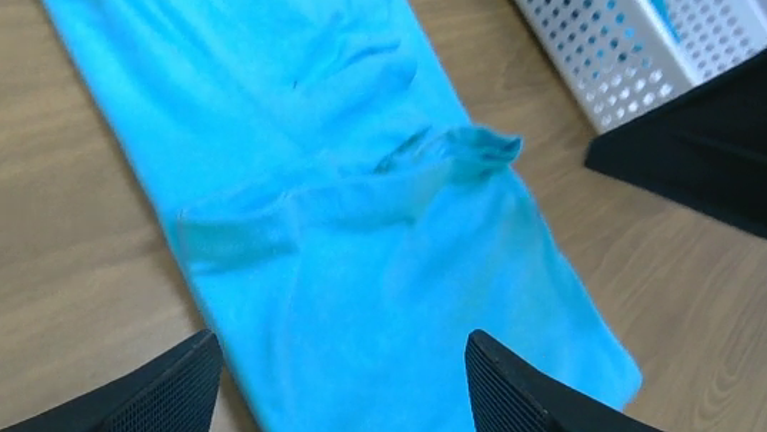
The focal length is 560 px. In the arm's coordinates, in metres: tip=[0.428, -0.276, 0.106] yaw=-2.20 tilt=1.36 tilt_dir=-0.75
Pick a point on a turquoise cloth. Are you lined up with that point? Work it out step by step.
Turquoise cloth: pixel (352, 226)
Spot straight below the gripper: (241, 402)
Gap right in the picture ≈ 0.043 m
Gap up in the picture ≈ 0.086 m
Picture right, in the arm's axes = (cos(yaw), sin(yaw)) = (cos(-2.20), sin(-2.20)) = (-0.589, -0.808)
Picture up, in the arm's axes = (-sin(yaw), cos(yaw)) = (0.808, -0.589)
Move = gap right × picture right + gap up × picture up = 0.043 × (-0.589, -0.808) + 0.086 × (0.808, -0.589) = (0.044, -0.085) m
Goal = tip + move = (0.428, -0.276) + (0.044, -0.085) = (0.472, -0.361) m
Length of the move = √(0.044² + (-0.085)²) = 0.096 m
Lined up (within 0.02 m)? 0.096 ≥ 0.02, so no
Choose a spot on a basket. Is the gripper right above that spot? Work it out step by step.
Basket: pixel (612, 47)
Spot straight below the gripper: (241, 402)
Gap right in the picture ≈ 0.227 m
Gap up in the picture ≈ 0.266 m
Picture right, in the arm's axes = (cos(yaw), sin(yaw)) = (cos(-2.20), sin(-2.20)) = (-0.589, -0.808)
Picture up, in the arm's axes = (-sin(yaw), cos(yaw)) = (0.808, -0.589)
Move = gap right × picture right + gap up × picture up = 0.227 × (-0.589, -0.808) + 0.266 × (0.808, -0.589) = (0.081, -0.340) m
Goal = tip + move = (0.428, -0.276) + (0.081, -0.340) = (0.509, -0.616) m
Length of the move = √(0.081² + (-0.340)²) = 0.350 m
Lined up (within 0.02 m)? 0.350 ≥ 0.02, so no
